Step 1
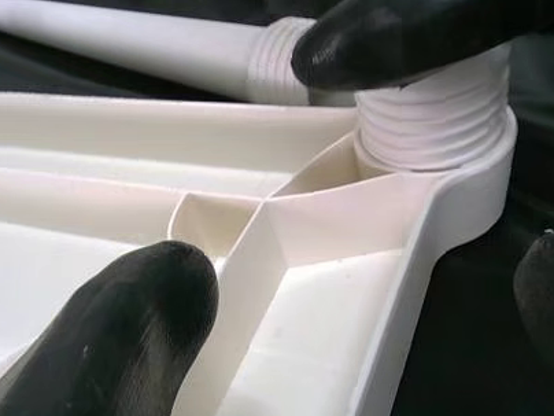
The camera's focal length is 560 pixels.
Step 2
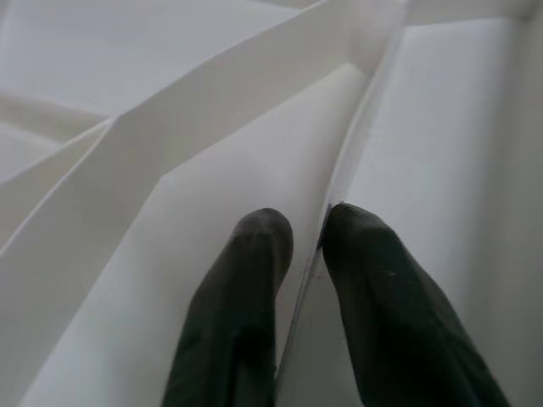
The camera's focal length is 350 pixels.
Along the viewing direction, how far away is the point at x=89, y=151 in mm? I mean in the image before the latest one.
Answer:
262 millimeters.
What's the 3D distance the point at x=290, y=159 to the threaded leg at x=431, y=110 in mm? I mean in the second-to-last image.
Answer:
76 millimeters.
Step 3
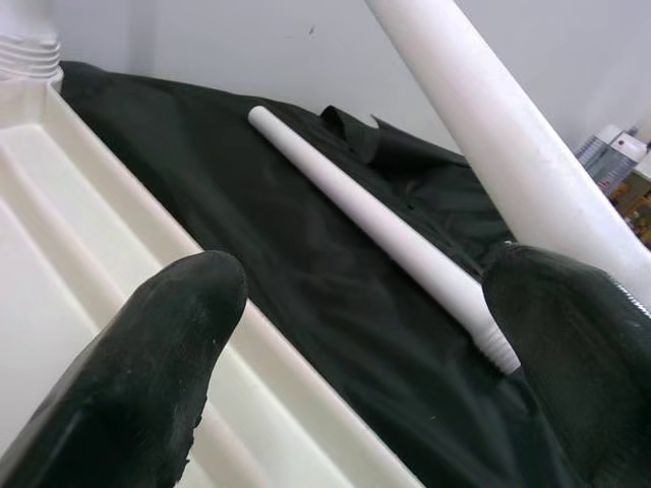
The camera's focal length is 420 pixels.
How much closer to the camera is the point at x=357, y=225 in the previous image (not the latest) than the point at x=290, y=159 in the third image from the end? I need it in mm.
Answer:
138 millimeters.
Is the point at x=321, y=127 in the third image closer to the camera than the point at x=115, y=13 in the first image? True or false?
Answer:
False.
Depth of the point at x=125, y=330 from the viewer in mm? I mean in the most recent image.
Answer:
63 millimeters.
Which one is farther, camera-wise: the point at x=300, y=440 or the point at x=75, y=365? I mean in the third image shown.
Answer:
The point at x=300, y=440.
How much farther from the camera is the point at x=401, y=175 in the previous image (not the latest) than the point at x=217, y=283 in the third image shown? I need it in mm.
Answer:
48 millimeters.
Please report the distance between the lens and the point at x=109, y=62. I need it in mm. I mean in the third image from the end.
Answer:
347 millimeters.
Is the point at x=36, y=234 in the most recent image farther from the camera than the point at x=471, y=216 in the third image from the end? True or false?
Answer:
True.
